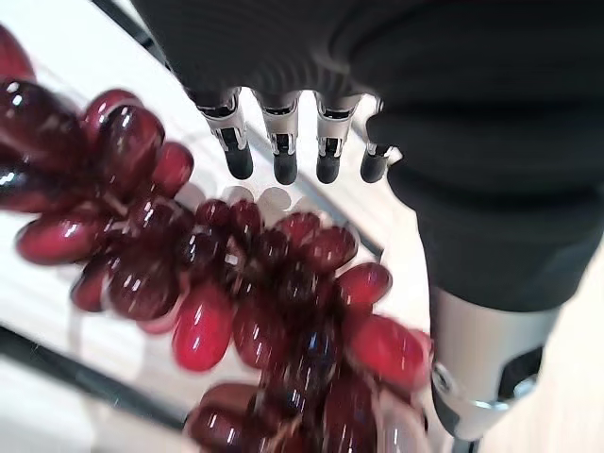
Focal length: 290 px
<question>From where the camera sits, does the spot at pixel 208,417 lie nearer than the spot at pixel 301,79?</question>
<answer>no</answer>
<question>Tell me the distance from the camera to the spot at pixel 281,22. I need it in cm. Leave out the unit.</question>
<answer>5.4</answer>
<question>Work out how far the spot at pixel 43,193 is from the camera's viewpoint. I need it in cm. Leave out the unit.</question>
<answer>9.7</answer>
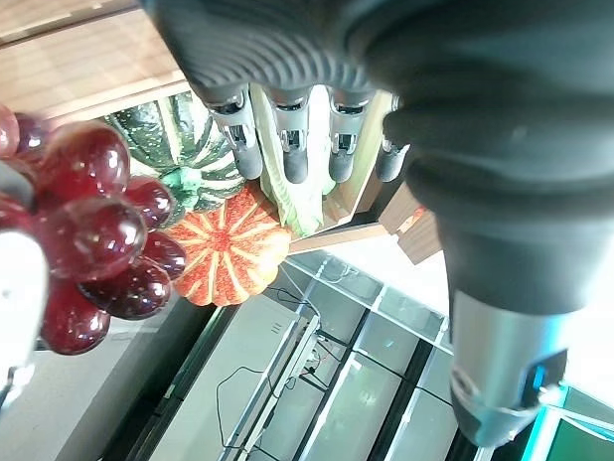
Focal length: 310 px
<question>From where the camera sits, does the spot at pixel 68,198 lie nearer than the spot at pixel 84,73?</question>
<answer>yes</answer>
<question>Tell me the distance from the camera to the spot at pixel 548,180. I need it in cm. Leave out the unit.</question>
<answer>4.3</answer>
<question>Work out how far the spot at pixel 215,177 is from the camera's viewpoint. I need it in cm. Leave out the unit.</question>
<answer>32.6</answer>
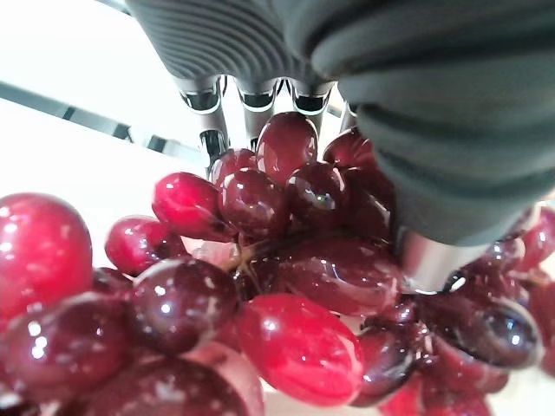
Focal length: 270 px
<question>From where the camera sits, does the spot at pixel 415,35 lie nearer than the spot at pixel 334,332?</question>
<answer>yes</answer>
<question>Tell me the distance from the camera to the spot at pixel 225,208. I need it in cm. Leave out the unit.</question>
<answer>7.9</answer>
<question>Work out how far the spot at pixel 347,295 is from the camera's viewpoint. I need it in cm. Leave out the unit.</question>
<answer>7.4</answer>
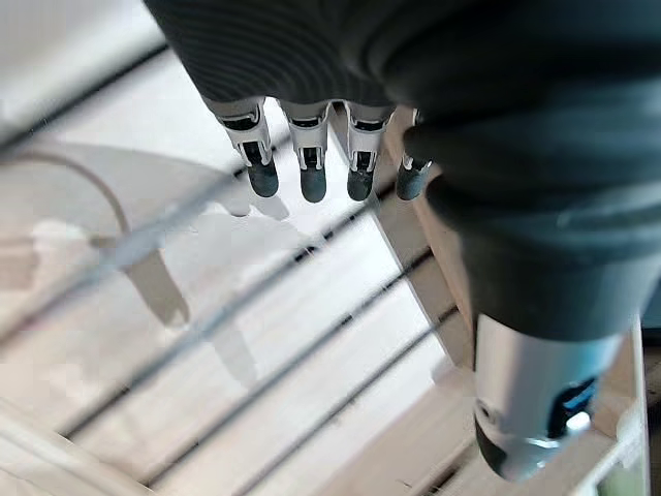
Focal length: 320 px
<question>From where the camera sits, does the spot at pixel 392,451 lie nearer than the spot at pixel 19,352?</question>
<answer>no</answer>
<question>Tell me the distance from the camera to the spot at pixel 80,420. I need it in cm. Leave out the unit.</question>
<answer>20.5</answer>
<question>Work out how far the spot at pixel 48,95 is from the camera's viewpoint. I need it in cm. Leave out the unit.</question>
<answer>14.7</answer>
